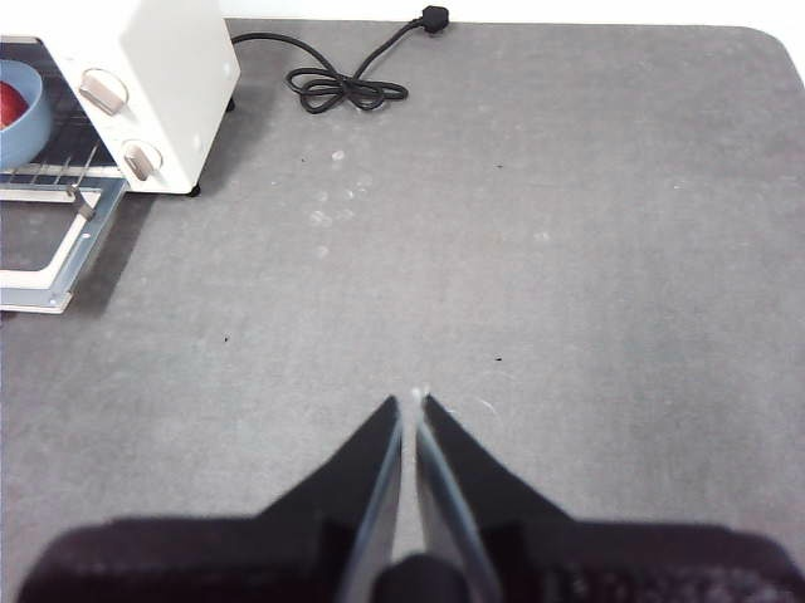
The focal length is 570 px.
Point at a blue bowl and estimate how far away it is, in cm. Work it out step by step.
Location: (23, 138)
Edge pixels: (26, 64), (26, 162)
Span in pixels = 162 - 64 = 98 px
Real span ≈ 9.0 cm
Distance = focal length · real span / span in pixels = 570 · 9.0 / 98 = 52.3 cm
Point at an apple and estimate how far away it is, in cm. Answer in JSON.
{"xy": [13, 103], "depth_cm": 50.3}
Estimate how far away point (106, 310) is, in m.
0.532
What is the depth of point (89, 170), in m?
0.559
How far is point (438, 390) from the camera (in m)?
0.482
